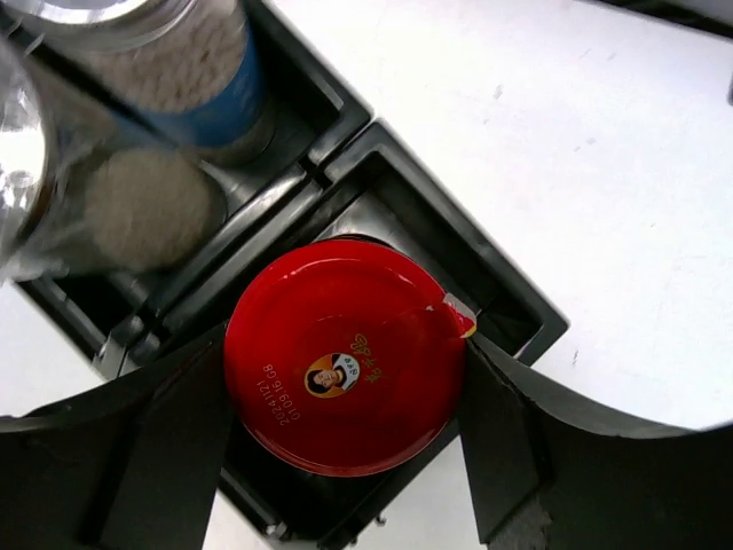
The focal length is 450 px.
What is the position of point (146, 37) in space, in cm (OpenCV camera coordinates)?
(-5.9, -6.6, 11.9)

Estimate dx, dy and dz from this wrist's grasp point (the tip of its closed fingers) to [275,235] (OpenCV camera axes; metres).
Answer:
(-0.031, -0.035, 0.033)

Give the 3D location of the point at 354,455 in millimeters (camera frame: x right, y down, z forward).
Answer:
(-3, 45, 116)

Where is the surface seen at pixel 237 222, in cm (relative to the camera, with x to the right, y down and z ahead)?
(-5.3, -2.4, 18.3)

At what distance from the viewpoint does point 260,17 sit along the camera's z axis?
18.0 centimetres

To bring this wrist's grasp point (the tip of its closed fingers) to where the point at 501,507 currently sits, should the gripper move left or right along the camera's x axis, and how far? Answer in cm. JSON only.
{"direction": "right", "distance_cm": 3.5}

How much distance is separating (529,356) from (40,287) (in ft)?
0.76

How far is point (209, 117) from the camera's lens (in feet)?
0.58

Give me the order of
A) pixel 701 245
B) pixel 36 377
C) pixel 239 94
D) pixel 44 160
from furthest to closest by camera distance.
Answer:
1. pixel 701 245
2. pixel 36 377
3. pixel 239 94
4. pixel 44 160

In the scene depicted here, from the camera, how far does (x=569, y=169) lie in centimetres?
26.8

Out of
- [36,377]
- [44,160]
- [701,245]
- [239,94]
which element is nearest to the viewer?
[44,160]

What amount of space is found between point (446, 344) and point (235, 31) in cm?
12.7

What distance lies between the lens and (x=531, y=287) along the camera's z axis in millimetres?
188

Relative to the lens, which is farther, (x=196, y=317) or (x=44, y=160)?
(x=196, y=317)

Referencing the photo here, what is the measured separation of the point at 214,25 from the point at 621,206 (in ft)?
0.80

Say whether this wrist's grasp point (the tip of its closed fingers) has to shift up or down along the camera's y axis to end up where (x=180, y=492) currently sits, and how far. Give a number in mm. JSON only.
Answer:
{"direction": "down", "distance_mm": 30}

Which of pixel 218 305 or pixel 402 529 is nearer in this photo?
pixel 218 305

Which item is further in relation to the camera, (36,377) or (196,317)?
(36,377)

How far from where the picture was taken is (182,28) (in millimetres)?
125

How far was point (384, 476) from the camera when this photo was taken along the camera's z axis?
190 mm

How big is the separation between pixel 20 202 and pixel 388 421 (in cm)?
10.2

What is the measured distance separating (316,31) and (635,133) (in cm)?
20.1

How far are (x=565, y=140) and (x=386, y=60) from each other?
4.61 inches

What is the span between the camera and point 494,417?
3.95 inches

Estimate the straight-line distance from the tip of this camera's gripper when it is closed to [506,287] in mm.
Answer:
76

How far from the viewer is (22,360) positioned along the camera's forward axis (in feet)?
0.83

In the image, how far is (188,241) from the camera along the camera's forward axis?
221mm
